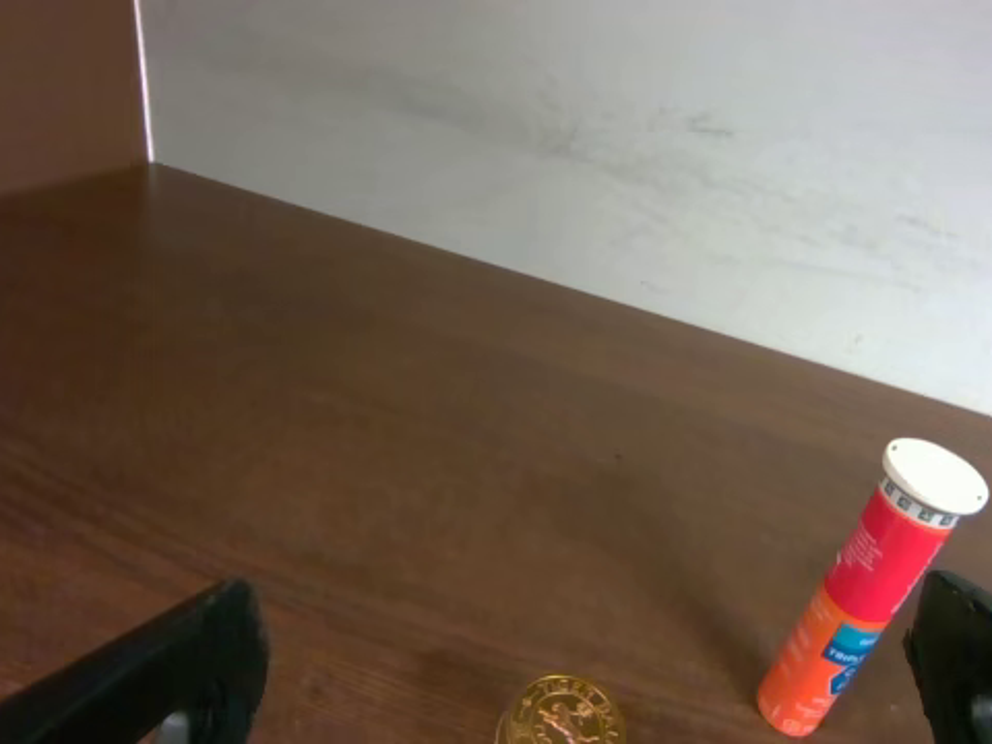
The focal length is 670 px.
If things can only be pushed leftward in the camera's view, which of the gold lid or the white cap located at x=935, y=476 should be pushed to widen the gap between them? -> the gold lid
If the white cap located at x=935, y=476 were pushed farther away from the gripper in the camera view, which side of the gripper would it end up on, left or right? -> right
